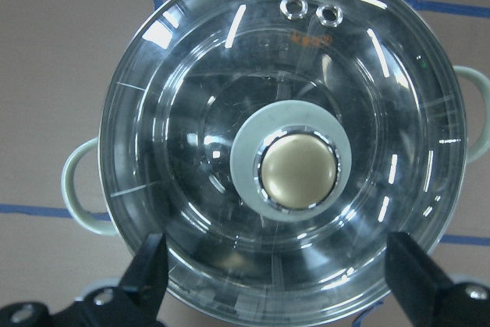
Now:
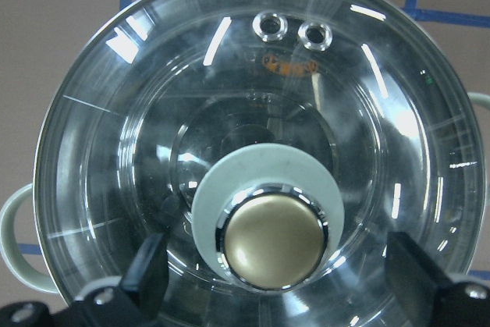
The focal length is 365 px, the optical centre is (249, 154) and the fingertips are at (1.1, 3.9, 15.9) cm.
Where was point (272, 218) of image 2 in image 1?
[298, 152]
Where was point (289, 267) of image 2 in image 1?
[311, 190]
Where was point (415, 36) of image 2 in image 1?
[412, 20]
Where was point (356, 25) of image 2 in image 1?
[362, 8]
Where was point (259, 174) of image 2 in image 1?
[285, 121]
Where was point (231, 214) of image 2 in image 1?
[263, 153]
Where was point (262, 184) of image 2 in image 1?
[288, 126]
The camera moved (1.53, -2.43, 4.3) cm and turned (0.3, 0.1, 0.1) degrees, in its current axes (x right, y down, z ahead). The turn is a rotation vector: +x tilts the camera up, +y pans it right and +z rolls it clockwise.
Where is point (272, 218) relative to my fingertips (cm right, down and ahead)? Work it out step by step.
In image 1: (298, 152)
Lens distortion: small
Without the rotation = (298, 152) rotated by (-0.3, -0.1, -0.1) degrees = (297, 154)
Parallax in y = 154 − 218 = -64 px
Pixels from centre = 154 − 154 = 0 px
Depth = (focal length × move down − pixels from centre × move ahead) ÷ parallax = (365 × (-2.43) − 0 × 4.3) ÷ (-64) = (-886.95 − 0) ÷ (-64) = -886.95 ÷ (-64) = 13.9 cm
Right of the camera = (x − centre x) × depth ÷ focal length = (272 − 249) × 13.9 ÷ 365 = 0.9 cm
Down from the camera = (y − centre y) × depth ÷ focal length = (218 − 154) × 13.9 ÷ 365 = 2.4 cm
From the fingertips = (right, down, depth) − fingertips = (0.9, 2.4, 13.9) − (1.1, 3.9, 15.9) = (-0.2, -1.5, -2.0) cm
Between the fingers? no
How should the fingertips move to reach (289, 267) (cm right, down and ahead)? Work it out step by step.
In image 1: (311, 190)
Lens distortion: small
Without the rotation = (311, 190) rotated by (-0.3, -0.1, -0.1) degrees = (310, 192)
Parallax in y = 192 − 267 = -75 px
Pixels from centre = 192 − 154 = 38 px
Depth = (focal length × move down − pixels from centre × move ahead) ÷ parallax = (365 × (-2.43) − 38 × 4.3) ÷ (-75) = (-886.95 − 163.4) ÷ (-75) = -1050.35 ÷ (-75) = 14.0 cm
Right of the camera = (x − centre x) × depth ÷ focal length = (289 − 249) × 14.0 ÷ 365 = 1.5 cm
Down from the camera = (y − centre y) × depth ÷ focal length = (267 − 154) × 14.0 ÷ 365 = 4.3 cm
From the fingertips = (right, down, depth) − fingertips = (1.5, 4.3, 14.0) − (1.1, 3.9, 15.9) = (0.4, 0.4, -1.9) cm
Between the fingers? yes
